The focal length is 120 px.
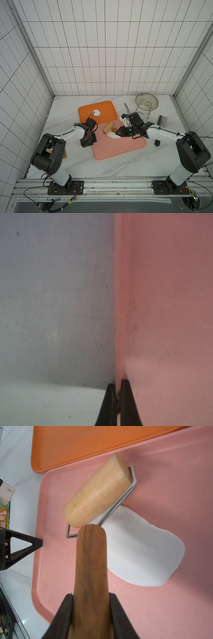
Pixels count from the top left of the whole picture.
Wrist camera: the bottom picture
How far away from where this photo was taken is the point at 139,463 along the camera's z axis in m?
0.151

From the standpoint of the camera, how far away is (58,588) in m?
0.215

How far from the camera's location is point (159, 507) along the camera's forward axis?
0.141 meters

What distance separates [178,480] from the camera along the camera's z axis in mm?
133

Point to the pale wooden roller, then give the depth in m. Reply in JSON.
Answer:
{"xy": [98, 490], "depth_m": 0.134}

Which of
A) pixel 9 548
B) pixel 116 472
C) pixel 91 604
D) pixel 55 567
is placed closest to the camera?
pixel 91 604

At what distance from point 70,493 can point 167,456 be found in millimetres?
147

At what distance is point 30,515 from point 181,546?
29.8 cm

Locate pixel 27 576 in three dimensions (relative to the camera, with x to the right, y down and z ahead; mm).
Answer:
(-198, 102, 273)

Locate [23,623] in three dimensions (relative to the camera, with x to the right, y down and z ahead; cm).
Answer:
(-21.2, 21.7, 27.7)

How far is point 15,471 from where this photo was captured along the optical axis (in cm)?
32.2

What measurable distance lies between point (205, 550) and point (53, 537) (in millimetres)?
220

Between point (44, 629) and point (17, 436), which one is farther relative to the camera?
point (17, 436)

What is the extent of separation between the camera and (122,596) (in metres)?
0.158

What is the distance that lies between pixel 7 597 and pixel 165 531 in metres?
0.440

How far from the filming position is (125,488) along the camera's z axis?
5.08 inches

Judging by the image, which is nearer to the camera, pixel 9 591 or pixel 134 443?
pixel 134 443

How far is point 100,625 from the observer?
0.065 meters
